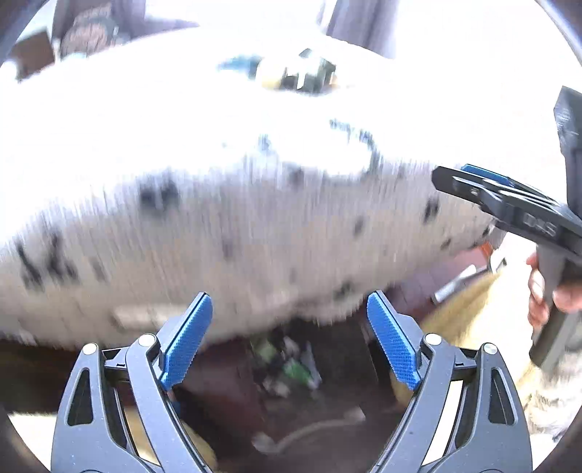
<question>Depth-wise, which is further back, point (186, 343) or point (313, 104)?</question>
<answer>point (313, 104)</answer>
<question>Point (163, 348) or point (250, 257): which one is nearer the camera?</question>
<answer>point (163, 348)</answer>
<question>Tell me the distance from the viewpoint to point (121, 109).</question>
<answer>15.9 centimeters</answer>
<question>How far away does point (399, 221) sit from the point where this was shot?</question>
<answer>19.5 centimeters</answer>
<question>Distance of point (247, 305) from camera < 10 centimeters?</question>
<answer>no</answer>
